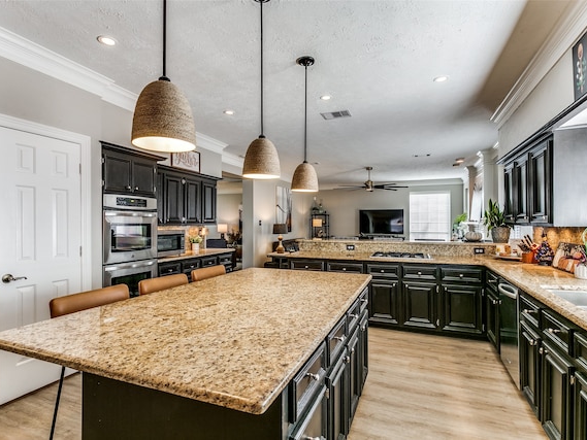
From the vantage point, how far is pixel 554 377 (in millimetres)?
1905

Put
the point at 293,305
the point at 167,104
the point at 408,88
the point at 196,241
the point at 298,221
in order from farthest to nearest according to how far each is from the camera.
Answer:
the point at 298,221 > the point at 196,241 > the point at 408,88 > the point at 293,305 > the point at 167,104

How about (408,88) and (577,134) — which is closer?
(577,134)

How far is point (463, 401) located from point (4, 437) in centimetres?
321

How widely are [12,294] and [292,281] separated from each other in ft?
7.09

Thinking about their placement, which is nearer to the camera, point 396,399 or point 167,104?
point 167,104

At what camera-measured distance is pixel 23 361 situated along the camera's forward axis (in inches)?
99.6

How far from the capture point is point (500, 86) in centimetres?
324

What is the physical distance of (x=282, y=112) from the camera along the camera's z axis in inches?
157

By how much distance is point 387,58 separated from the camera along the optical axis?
270 centimetres

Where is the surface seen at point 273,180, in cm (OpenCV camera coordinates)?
(-53, -105, 863)

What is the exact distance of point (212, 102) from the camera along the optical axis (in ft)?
12.1

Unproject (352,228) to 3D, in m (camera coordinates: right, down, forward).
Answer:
(2.15, 0.30, 11.81)

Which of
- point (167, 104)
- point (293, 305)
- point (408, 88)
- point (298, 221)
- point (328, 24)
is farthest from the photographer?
point (298, 221)

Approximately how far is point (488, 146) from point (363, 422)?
5444 mm

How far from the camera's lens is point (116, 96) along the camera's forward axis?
3334 mm

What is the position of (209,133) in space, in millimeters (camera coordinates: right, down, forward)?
(-1291, -1337, 4934)

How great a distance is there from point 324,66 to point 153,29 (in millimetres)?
1384

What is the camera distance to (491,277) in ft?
11.5

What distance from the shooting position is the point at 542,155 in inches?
107

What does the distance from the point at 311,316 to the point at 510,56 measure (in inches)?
108

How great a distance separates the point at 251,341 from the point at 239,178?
21.5 ft

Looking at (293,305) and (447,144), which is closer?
(293,305)
